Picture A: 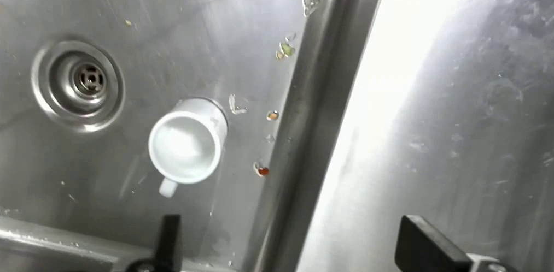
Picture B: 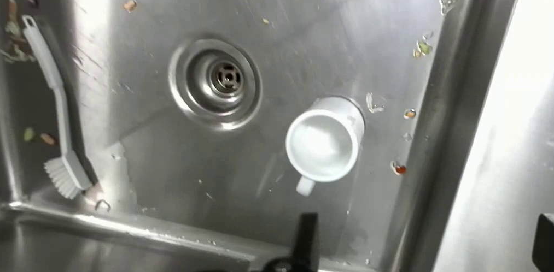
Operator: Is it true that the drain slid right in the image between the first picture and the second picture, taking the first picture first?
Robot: Yes
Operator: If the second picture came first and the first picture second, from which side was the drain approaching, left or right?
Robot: Right
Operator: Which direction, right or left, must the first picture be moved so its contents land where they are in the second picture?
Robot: Right
